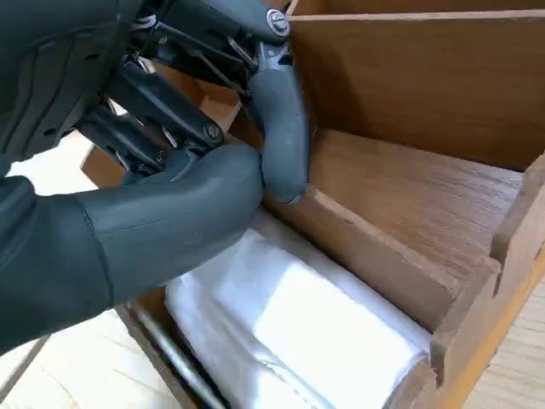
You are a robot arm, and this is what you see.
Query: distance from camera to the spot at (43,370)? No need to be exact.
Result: The camera is 221 mm from the spot at (43,370).
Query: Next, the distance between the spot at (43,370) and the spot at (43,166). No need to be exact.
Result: I get 297 mm.
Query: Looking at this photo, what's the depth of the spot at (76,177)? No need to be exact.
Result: It's about 386 mm away.
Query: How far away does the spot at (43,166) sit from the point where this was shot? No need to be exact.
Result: About 440 mm.
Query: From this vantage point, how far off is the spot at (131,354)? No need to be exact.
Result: I'd estimate 208 mm.
